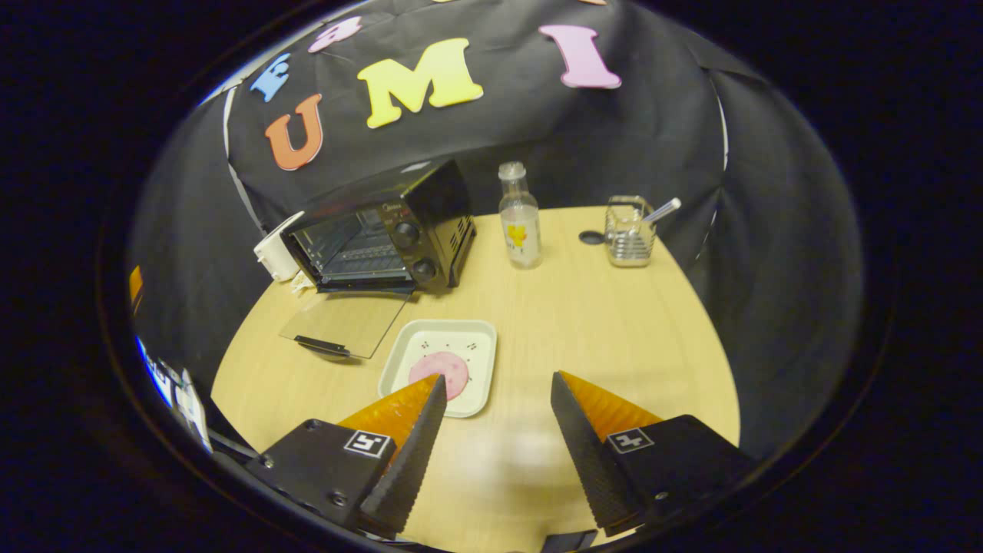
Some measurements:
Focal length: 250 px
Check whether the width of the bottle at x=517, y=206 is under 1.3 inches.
no

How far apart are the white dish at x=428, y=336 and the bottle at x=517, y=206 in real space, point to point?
About 0.254 meters.

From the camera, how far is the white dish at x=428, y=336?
Maybe 0.344 meters.

